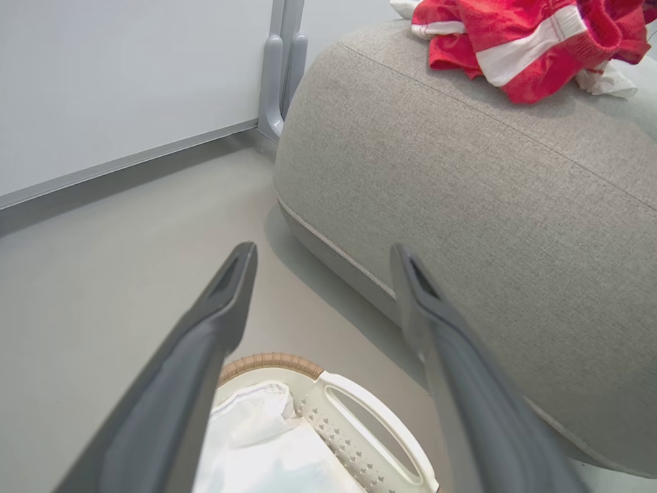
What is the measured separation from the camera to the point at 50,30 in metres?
0.331

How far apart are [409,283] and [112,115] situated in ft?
1.705

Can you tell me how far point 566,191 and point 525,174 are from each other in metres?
0.032

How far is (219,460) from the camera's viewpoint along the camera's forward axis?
29.0 centimetres

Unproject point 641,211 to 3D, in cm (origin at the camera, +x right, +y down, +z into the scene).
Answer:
(23.5, -2.6, 24.8)

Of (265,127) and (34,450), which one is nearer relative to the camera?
(34,450)

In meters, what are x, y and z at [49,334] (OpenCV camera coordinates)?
(-0.328, 0.104, 0.371)

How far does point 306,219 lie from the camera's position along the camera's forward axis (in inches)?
17.11

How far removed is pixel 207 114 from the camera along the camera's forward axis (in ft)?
1.878

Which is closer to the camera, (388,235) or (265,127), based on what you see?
(388,235)

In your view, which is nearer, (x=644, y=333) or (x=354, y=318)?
(x=644, y=333)

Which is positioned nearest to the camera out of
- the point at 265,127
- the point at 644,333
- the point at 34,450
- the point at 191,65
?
the point at 644,333

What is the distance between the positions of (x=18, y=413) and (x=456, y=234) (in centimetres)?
47.1

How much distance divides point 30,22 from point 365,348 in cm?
55.1

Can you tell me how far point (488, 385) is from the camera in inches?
2.48

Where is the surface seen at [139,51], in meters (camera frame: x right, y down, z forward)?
(-0.253, -0.263, 0.418)

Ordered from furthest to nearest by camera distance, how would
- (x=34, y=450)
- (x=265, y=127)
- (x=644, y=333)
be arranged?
(x=265, y=127) > (x=34, y=450) > (x=644, y=333)

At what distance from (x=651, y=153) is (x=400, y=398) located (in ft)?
1.188

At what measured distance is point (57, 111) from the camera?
38.7 cm

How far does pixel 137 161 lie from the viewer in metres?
0.518

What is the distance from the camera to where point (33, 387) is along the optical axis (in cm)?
33.3

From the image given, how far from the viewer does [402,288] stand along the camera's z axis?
0.309 ft

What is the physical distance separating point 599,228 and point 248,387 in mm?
304
